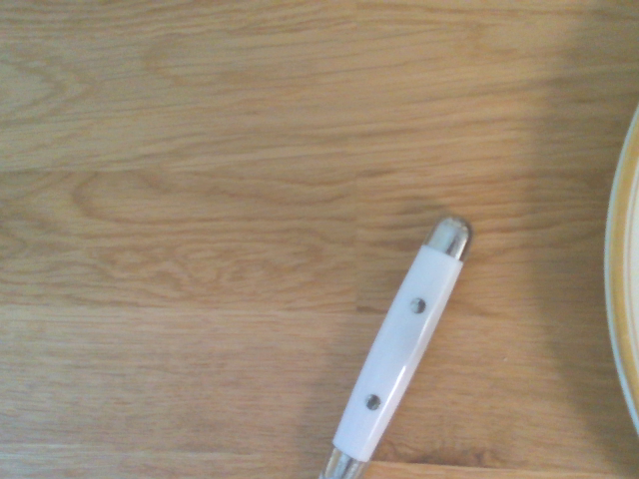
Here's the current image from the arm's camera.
Query: Rotate this image 180 degrees: would the metal butt at (451, 237) then appear lower than the white handle at (399, 349)?
Result: Yes
Query: In a Cartesian frame with y pointing up over the image, would subtracting the y of the white handle at (399, 349) from the y of the metal butt at (451, 237) give a negative or positive number?
Result: Positive
